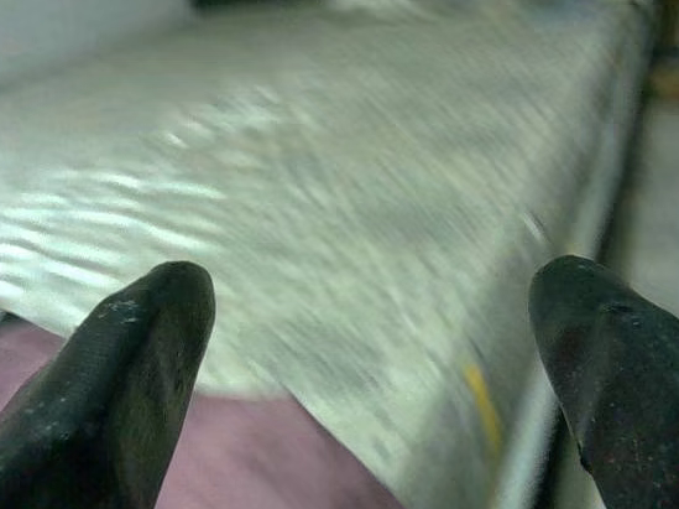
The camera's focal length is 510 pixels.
Tell me the distance from the camera to the surface at 98,222.
a. 522 millimeters
b. 1512 millimeters
c. 888 millimeters
-> a. 522 millimeters
Tell me the distance from the camera to the surface at 343,268.
a. 199 millimeters
b. 374 millimeters
c. 703 millimeters
d. 1322 millimeters
-> b. 374 millimeters
Tell me the distance from the camera to the surface at 261,182.
a. 1131 millimeters
b. 2434 millimeters
c. 526 millimeters
-> c. 526 millimeters
Tell me the distance from the camera to the surface at 549,235.
a. 197 millimeters
b. 381 millimeters
-> b. 381 millimeters
Tell me the distance from the camera to the surface at 406,467.
a. 71 millimeters
b. 129 millimeters
c. 236 millimeters
-> c. 236 millimeters
